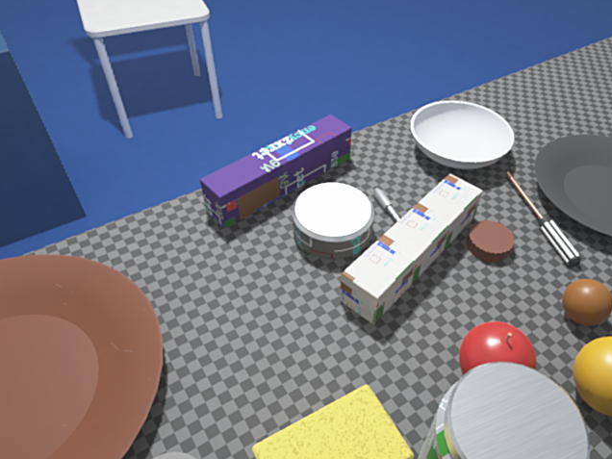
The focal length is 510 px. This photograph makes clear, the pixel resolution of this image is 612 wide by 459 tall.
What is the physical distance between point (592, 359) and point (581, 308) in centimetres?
6.5

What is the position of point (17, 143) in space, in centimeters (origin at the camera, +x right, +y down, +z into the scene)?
(-84.4, -25.2, 156.2)

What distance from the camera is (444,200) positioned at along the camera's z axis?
1.692ft

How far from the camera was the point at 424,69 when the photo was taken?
8.335 feet

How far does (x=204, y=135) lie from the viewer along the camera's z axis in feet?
7.120

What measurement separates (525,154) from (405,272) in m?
0.293

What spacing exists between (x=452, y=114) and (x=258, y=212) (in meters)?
0.298

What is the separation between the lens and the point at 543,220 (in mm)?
535

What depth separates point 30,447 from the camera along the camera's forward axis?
39.5cm

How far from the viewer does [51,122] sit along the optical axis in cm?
223.6

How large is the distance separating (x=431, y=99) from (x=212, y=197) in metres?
2.029

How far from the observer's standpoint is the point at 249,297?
1.603 ft

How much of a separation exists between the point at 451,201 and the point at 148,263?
1.028 feet

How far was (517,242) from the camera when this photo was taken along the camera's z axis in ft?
1.743

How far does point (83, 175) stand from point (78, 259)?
5.401 feet

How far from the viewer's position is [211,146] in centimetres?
211.6

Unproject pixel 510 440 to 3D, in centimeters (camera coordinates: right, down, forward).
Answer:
(11.3, 11.7, 27.3)

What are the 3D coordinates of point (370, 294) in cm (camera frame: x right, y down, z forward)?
(5.7, 5.7, 43.8)
